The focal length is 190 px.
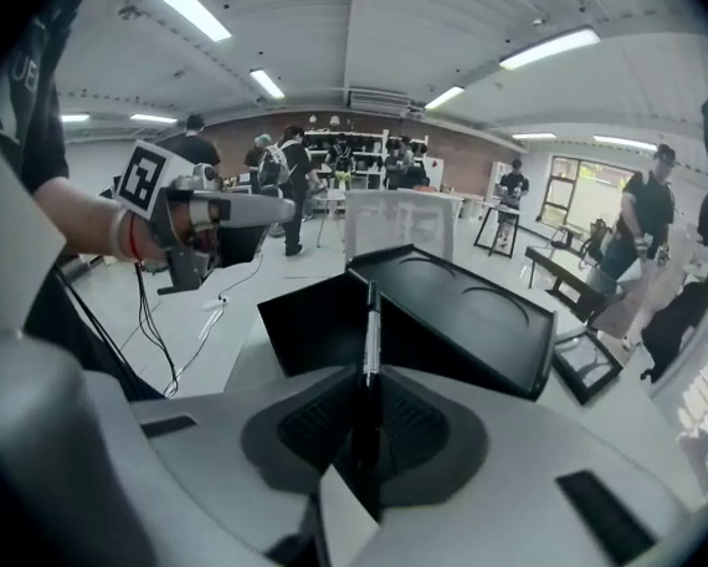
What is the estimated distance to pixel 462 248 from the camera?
2.686 metres

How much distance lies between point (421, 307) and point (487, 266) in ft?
8.871

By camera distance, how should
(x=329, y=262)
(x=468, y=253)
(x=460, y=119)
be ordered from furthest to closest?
1. (x=460, y=119)
2. (x=468, y=253)
3. (x=329, y=262)

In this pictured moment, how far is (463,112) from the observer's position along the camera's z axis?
2978 millimetres

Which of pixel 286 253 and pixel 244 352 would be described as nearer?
pixel 244 352

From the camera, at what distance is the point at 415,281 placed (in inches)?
8.98

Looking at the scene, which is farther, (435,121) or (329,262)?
(435,121)

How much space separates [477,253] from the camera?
100.70 inches

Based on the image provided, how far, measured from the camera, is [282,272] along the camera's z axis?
77.51 inches

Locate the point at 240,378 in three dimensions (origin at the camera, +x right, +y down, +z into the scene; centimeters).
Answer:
(-12.9, 10.7, 18.4)

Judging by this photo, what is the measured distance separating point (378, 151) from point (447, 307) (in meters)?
4.637

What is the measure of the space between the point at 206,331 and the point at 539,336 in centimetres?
169.6

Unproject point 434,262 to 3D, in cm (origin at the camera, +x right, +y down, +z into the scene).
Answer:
(12.5, -3.2, 27.3)

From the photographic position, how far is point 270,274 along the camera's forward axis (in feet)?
6.332

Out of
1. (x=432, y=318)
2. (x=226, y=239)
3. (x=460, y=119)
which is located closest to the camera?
(x=432, y=318)

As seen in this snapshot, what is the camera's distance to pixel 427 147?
370.9cm

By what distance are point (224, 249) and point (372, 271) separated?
193 mm

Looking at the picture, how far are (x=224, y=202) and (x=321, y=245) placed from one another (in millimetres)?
2525

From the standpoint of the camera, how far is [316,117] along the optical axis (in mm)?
3357

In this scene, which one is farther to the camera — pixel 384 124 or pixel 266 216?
pixel 384 124

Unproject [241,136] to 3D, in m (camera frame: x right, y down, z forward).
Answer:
(-2.819, -3.484, 3.445)

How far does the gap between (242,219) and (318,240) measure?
269.3cm

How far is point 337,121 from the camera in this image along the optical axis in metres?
3.306
